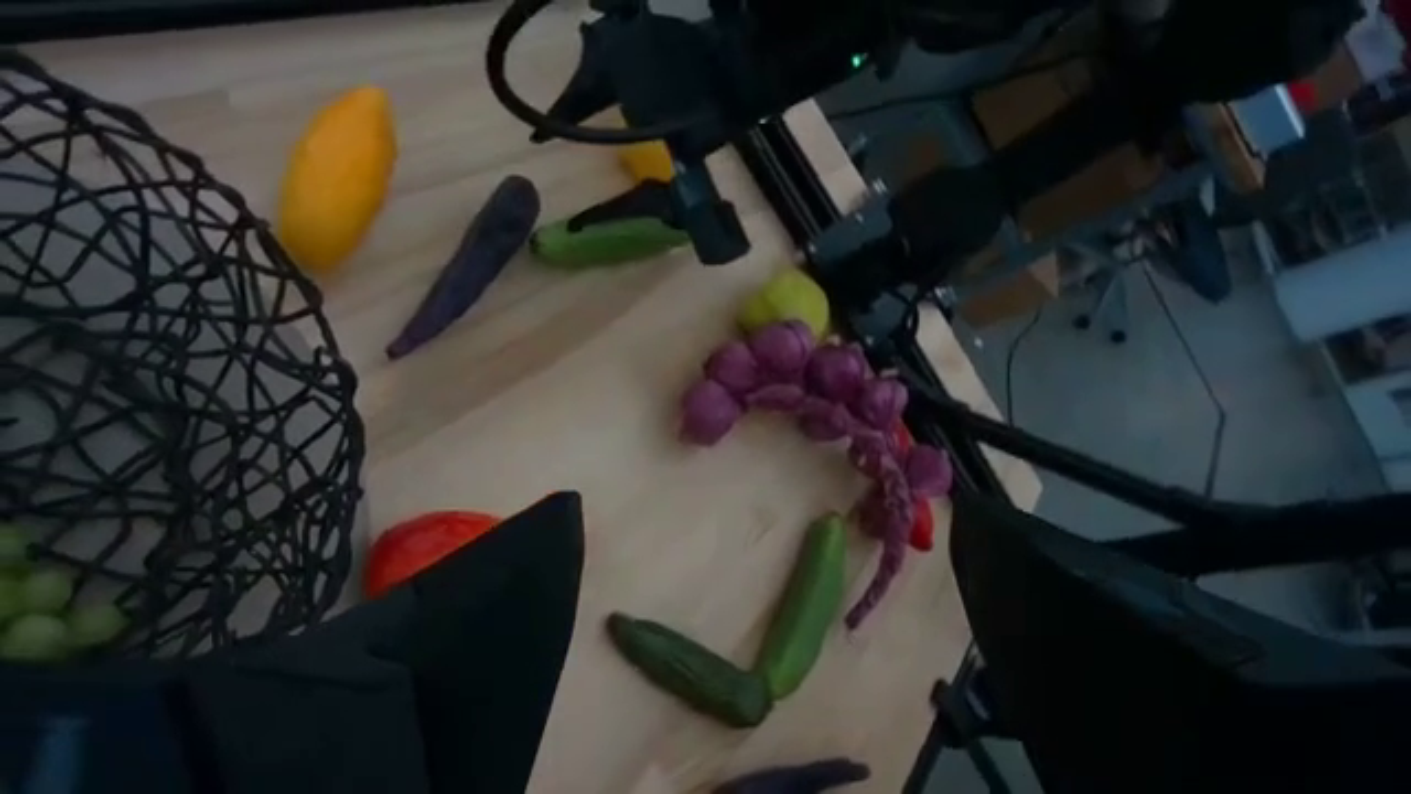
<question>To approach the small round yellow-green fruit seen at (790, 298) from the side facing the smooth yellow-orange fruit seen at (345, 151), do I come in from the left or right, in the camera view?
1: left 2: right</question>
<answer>1</answer>
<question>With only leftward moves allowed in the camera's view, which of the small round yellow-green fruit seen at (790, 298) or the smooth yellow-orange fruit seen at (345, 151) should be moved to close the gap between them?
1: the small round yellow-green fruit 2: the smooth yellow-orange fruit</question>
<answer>1</answer>
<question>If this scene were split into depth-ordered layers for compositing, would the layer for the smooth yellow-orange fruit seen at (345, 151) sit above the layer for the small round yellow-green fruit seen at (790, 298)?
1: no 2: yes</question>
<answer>2</answer>
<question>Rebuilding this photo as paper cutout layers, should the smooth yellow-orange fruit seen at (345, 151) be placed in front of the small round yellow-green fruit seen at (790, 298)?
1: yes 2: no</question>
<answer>1</answer>
